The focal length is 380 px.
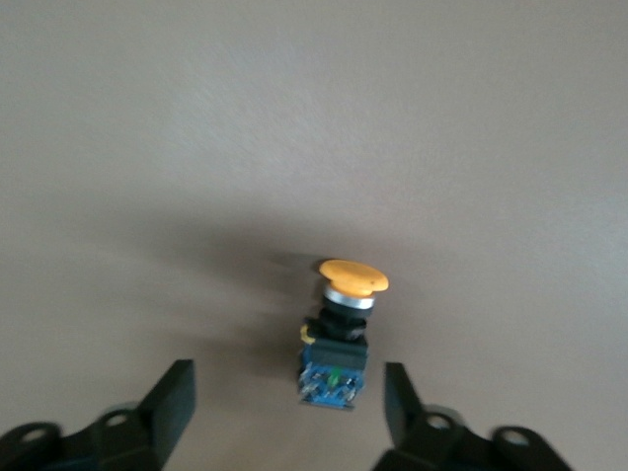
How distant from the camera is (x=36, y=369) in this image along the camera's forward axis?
8.93 inches

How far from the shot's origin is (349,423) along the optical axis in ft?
0.819

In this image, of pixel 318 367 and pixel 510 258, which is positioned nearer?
pixel 318 367

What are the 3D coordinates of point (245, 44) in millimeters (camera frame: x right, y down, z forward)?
(-38, -105, 211)

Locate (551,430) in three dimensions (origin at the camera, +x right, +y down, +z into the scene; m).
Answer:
(0.167, 0.137, 0.264)

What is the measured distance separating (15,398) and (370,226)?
23.7 centimetres

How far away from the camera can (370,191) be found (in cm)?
22.9

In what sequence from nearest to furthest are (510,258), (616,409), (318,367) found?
(318,367) → (510,258) → (616,409)

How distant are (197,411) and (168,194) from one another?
0.137m

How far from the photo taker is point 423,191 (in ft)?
0.759

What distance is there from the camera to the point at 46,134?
20.9 cm

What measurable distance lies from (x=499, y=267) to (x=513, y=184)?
53 mm

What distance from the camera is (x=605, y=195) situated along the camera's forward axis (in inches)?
9.53

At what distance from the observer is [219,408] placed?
24.0 centimetres

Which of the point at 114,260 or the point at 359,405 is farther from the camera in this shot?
the point at 359,405

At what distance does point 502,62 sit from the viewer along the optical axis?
0.225 metres

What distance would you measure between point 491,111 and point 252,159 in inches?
5.74

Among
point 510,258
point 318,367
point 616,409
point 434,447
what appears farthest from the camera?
point 616,409

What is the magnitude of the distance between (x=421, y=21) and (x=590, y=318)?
22.2 centimetres

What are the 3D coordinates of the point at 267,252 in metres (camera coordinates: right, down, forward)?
(-0.028, 0.010, 0.229)

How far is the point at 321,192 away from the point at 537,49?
155 millimetres

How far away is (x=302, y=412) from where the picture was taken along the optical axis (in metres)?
0.246
